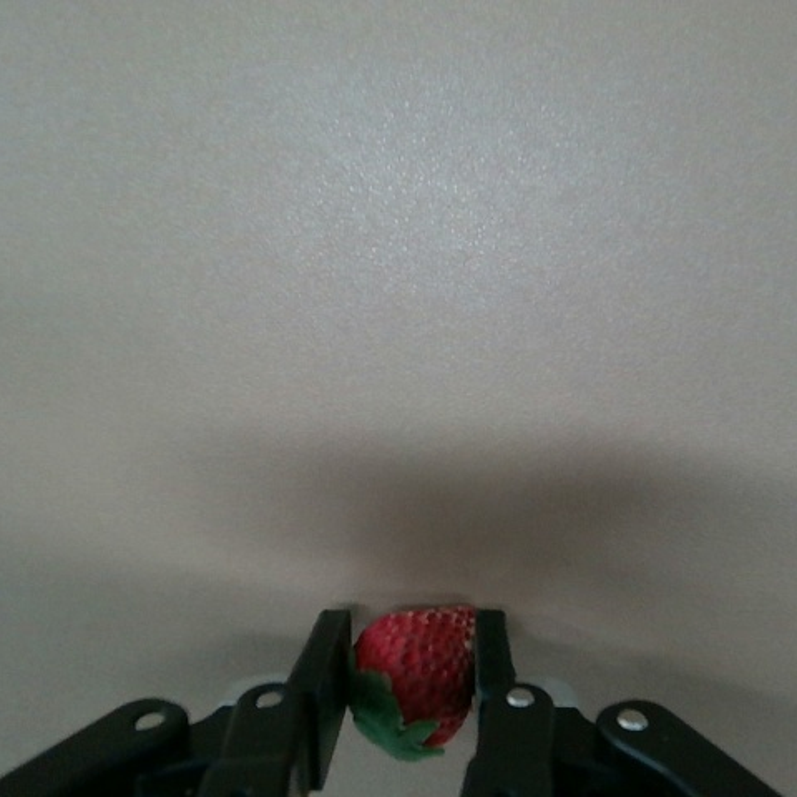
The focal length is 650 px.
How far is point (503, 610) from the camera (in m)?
0.158
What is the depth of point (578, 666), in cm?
15.8
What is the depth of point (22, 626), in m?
0.167
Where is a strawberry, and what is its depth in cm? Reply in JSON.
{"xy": [414, 656], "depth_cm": 13.8}
